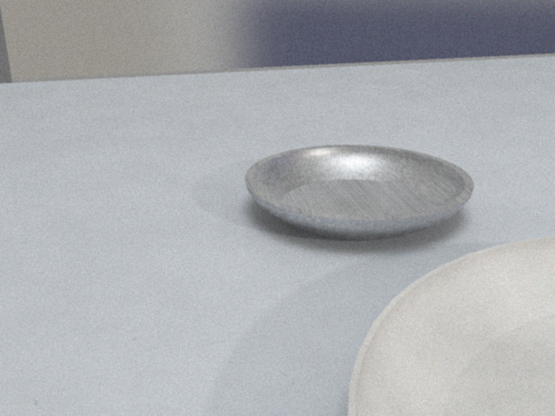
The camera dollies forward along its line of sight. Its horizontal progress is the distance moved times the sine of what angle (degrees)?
68 deg.
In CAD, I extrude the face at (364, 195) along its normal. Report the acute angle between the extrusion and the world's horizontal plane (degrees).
90 deg.
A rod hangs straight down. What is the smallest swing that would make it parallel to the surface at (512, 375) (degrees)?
90 deg.
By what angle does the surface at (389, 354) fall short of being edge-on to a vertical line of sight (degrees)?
47 deg.
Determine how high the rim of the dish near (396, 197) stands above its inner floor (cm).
1.7 cm.
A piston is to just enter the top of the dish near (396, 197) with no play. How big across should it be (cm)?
11.7 cm.
